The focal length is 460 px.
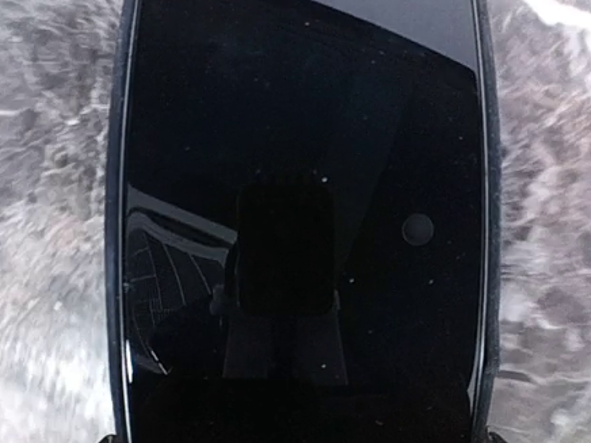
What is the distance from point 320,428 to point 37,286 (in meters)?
0.077

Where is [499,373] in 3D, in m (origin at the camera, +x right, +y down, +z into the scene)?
(0.052, 0.039, 0.107)

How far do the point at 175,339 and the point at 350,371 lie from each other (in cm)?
3.4

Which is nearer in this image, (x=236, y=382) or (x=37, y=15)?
(x=236, y=382)

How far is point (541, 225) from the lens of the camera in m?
0.108

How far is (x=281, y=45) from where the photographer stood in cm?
9.3

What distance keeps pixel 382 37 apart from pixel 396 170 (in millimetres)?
30

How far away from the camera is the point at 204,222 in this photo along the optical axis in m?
0.088

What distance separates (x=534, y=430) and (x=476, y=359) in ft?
0.145

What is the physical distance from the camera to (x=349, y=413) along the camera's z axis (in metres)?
0.085

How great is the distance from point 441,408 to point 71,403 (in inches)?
3.51

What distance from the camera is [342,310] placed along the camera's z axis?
0.286 ft

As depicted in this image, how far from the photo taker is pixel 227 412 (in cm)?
8.4

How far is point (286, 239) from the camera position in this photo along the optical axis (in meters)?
0.088

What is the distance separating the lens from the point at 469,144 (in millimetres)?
92

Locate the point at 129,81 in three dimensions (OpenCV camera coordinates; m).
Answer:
(-0.035, -0.029, 0.091)

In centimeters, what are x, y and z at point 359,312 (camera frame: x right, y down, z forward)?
(1.2, 1.7, 8.8)

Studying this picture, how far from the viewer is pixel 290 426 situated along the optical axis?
0.084 m
